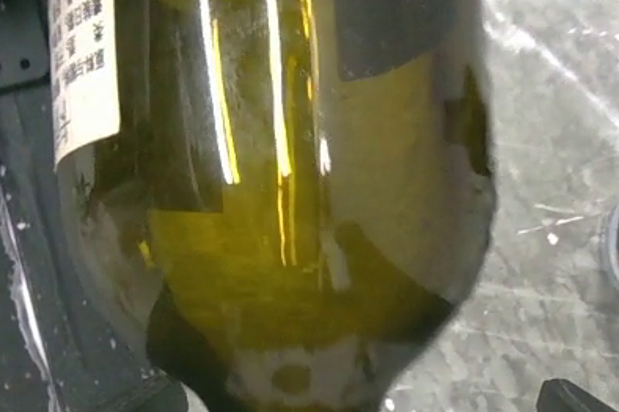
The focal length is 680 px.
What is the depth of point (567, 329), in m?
0.42
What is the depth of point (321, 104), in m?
0.10
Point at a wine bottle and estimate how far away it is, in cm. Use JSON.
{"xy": [269, 88], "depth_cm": 9.5}
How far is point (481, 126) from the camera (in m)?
0.12
